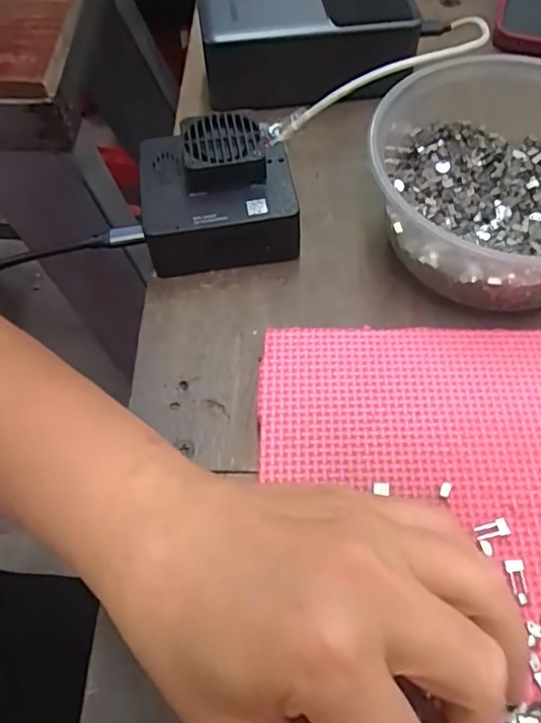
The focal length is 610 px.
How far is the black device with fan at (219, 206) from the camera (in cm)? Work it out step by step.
Edge pixels: (213, 115), (213, 271)
Actual span: about 8.2 cm
Span in the image = 271 - 115 = 156 px
Depth = focal length * actual span / span in the image = 610 * 8.2 / 156 = 32.1 cm
